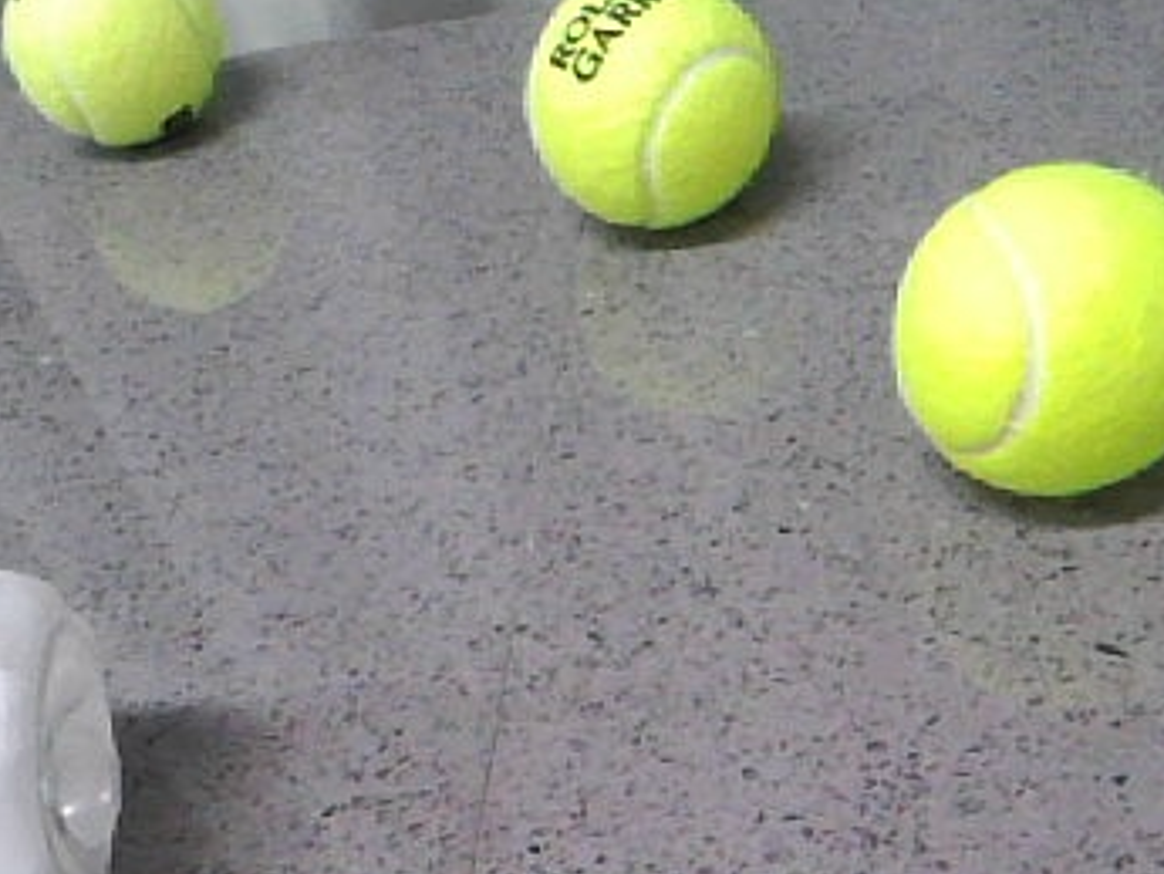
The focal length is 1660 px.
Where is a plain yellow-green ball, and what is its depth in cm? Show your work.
Pixel: (1067, 315)
Edge pixels: (1062, 163), (1062, 494)
Apparent size = 494 − 163 = 331 px
Physical size ≈ 6.5 cm
Distance from the camera = focal length × physical size / apparent size = 1660 × 6.5 / 331 = 32.6 cm
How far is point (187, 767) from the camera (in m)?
0.344
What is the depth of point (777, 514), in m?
0.370
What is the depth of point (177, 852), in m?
0.327
